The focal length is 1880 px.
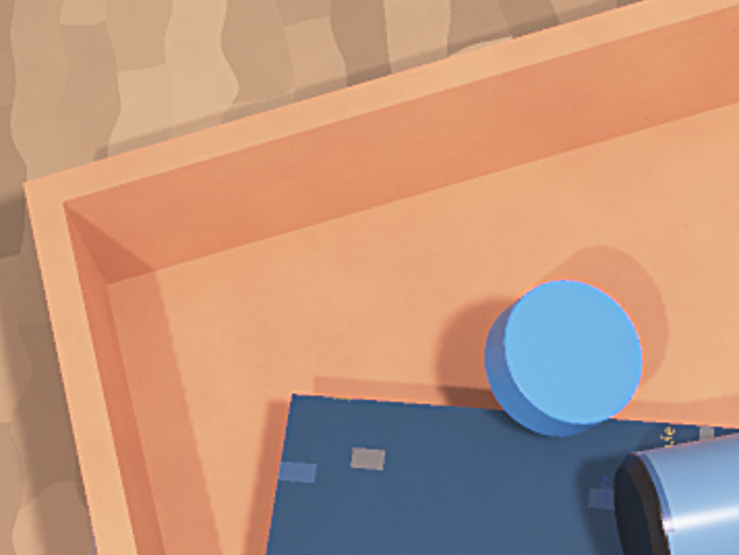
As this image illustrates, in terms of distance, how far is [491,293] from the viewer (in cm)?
77.5

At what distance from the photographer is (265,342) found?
777 millimetres

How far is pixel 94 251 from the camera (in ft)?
2.535

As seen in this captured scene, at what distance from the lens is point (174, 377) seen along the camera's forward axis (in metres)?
0.774

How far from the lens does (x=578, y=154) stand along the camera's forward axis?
31.52 inches

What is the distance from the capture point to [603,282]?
0.771m
